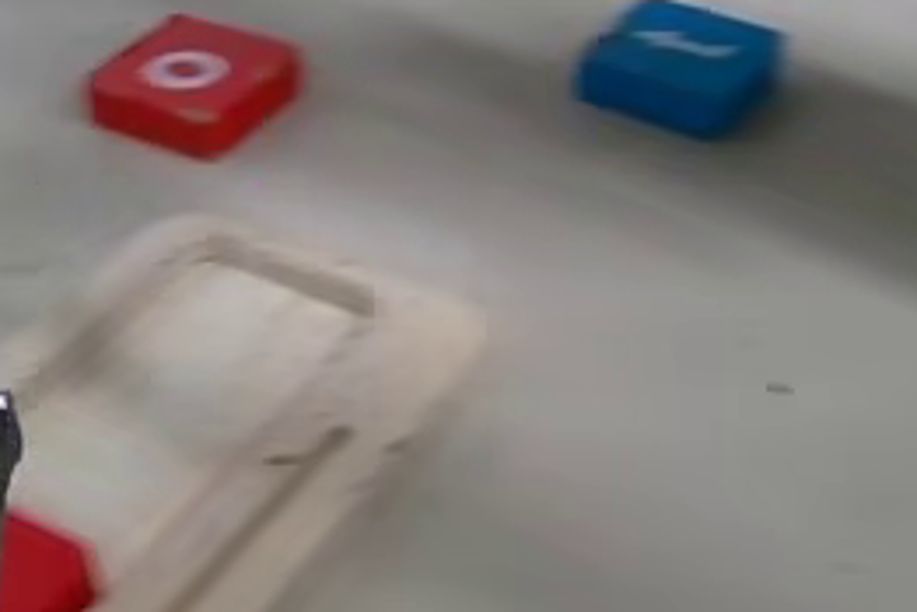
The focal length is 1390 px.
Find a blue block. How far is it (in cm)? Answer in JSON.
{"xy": [691, 71], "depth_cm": 25.5}
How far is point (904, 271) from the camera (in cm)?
22.4
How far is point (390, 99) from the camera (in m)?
0.268
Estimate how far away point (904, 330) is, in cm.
21.2
